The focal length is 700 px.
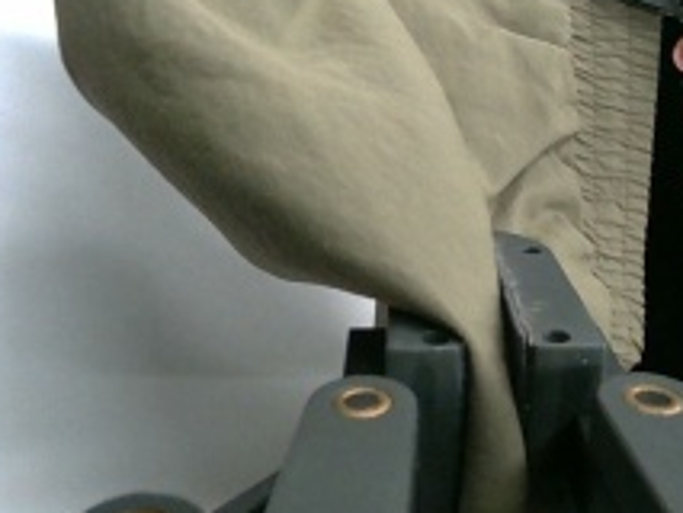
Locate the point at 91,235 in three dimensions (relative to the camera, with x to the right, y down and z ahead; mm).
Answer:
(-94, -8, 275)

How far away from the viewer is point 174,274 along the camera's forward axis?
0.294 meters

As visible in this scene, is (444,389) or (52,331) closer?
(444,389)

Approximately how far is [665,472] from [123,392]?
223 mm

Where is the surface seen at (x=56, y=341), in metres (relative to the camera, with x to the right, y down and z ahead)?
(-0.096, 0.029, 0.246)

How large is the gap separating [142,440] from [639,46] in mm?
259

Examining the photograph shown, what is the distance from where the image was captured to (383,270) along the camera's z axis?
0.100m

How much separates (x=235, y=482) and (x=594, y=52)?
0.753ft

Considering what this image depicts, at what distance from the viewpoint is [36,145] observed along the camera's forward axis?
0.903ft

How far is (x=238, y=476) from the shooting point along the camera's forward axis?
0.893 ft

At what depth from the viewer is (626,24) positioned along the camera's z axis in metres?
0.294

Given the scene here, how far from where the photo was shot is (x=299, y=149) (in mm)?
102

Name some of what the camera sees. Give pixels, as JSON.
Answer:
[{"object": "garment", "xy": [370, 65]}]

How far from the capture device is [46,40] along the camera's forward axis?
0.301 m

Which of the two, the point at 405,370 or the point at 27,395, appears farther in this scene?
the point at 27,395

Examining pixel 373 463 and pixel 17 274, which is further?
pixel 17 274

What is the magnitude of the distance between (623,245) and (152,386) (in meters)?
0.200

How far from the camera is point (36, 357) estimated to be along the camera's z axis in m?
0.239
